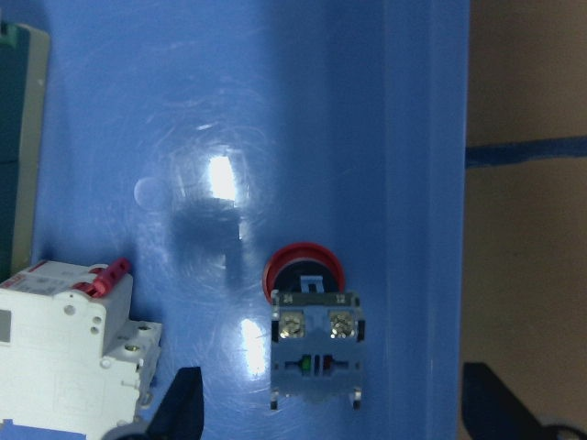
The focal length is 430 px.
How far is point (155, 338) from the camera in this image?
7.85 inches

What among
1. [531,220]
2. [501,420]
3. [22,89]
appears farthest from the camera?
[531,220]

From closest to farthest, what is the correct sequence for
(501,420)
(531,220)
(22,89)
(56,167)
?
(501,420), (22,89), (56,167), (531,220)

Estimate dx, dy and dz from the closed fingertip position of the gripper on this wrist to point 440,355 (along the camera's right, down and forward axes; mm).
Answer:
(55, 4, 37)

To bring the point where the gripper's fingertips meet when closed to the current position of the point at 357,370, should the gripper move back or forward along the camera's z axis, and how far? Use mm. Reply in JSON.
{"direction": "back", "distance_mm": 25}

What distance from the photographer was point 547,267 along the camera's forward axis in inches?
8.49

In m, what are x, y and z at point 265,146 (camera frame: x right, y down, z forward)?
(-0.014, -0.034, 0.190)

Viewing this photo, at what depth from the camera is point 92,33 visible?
177 millimetres

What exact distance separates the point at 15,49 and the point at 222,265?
12.0 centimetres

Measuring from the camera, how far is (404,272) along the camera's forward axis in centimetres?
19.9

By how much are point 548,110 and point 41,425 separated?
26.6cm

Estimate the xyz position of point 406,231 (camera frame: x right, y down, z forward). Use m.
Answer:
(0.050, 0.004, 0.193)

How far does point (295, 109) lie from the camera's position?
18.7 cm

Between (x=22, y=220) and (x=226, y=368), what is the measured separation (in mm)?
117

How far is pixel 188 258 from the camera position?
0.20 m

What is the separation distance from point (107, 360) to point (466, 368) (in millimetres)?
138

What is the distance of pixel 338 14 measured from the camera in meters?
0.18

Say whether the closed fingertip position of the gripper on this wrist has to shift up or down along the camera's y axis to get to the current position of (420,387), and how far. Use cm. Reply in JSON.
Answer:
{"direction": "down", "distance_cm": 2.2}

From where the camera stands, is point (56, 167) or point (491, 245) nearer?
point (56, 167)

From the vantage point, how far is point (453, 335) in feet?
0.64

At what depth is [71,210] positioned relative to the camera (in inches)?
7.59

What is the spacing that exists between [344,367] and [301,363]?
0.046ft

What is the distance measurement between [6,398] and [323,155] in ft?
0.56

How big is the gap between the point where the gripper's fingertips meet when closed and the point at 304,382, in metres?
0.03

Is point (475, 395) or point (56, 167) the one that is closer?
point (475, 395)

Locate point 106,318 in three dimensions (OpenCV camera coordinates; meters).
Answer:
(-0.077, 0.039, 0.172)

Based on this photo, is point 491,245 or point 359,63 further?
point 491,245
